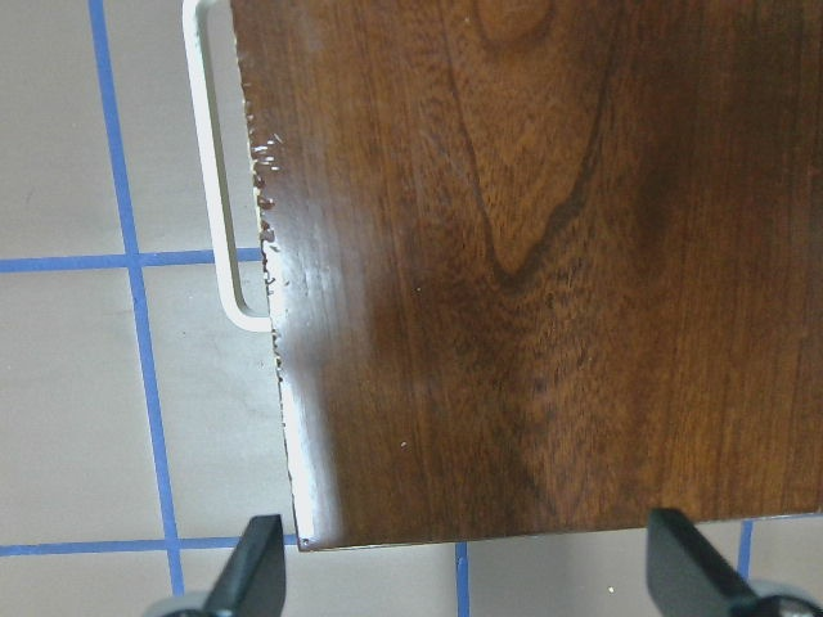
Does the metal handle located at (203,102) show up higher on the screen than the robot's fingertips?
Yes.
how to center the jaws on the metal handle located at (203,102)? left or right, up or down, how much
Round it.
11 cm left; 14 cm up.
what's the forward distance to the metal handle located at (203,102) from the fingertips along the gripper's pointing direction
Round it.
14 cm.
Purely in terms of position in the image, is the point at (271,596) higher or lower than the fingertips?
Lower.
